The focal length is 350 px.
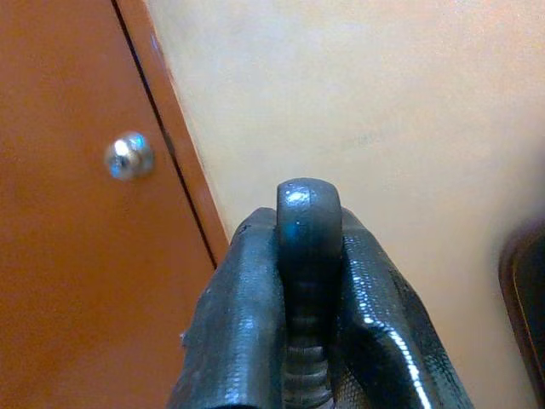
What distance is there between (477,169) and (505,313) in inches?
10.52

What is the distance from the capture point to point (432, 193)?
0.533m

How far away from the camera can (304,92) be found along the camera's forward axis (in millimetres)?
491

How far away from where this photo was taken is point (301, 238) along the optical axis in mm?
67

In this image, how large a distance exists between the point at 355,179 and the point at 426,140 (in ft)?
0.383

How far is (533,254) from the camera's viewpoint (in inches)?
19.80

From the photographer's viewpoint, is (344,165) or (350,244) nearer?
(350,244)

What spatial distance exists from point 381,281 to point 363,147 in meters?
0.469

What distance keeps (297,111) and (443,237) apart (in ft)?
1.016

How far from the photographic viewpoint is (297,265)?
0.225 feet

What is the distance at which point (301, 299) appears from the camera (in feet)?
0.235

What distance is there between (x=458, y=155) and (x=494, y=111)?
0.076m

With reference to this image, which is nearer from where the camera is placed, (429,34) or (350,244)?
(350,244)

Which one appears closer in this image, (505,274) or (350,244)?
(350,244)

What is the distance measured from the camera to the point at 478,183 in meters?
0.526

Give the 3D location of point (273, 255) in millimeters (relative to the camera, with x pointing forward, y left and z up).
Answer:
(69, 0, -11)

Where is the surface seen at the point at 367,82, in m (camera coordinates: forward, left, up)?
(0.484, -0.131, 0.169)

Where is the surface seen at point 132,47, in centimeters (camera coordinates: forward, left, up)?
(50.0, 20.9, 22.6)

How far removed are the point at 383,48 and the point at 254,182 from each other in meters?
0.266

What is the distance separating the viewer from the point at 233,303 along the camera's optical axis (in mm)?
58

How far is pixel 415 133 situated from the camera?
503mm
